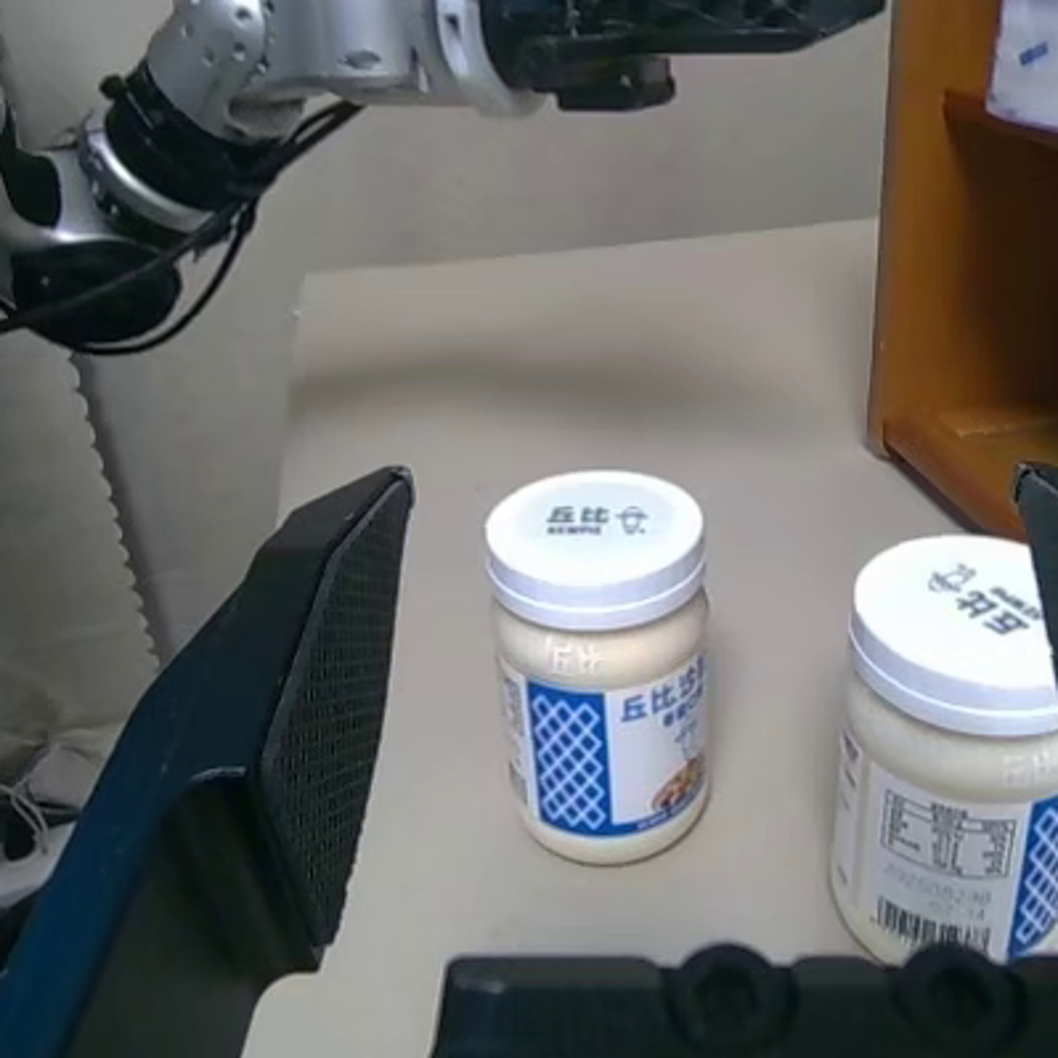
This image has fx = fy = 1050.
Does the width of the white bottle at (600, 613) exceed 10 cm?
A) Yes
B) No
B
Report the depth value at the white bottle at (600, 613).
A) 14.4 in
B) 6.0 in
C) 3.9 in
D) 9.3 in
D
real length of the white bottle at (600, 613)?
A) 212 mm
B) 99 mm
B
